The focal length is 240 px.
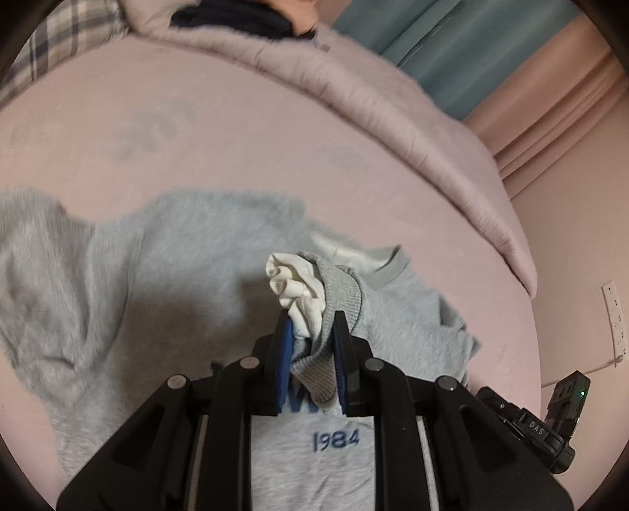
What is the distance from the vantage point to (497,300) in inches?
17.34

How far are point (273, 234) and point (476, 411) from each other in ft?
0.645

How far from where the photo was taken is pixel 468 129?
920 mm

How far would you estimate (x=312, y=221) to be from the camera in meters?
0.248

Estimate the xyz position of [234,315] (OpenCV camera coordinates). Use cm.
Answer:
(-5.9, 4.2, 16.7)

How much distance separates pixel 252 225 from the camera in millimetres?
206

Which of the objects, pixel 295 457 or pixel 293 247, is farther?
pixel 293 247

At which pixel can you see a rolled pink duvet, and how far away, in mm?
(393, 118), 405 mm

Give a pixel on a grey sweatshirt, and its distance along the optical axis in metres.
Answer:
(177, 275), 0.156 metres

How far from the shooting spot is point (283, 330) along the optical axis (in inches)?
3.73

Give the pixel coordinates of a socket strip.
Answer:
[613, 315]

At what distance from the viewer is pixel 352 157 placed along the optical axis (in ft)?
1.183

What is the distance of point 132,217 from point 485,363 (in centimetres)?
51.8

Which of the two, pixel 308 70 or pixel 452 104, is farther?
pixel 452 104

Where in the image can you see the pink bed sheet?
[236,130]

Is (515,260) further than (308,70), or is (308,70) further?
(515,260)

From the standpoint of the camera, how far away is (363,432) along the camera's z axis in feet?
0.541

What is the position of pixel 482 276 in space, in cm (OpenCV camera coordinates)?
(36.9, 4.2, 43.8)

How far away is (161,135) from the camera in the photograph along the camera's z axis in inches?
7.92

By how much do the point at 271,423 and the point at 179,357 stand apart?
7.9cm

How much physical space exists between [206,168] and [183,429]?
230 millimetres
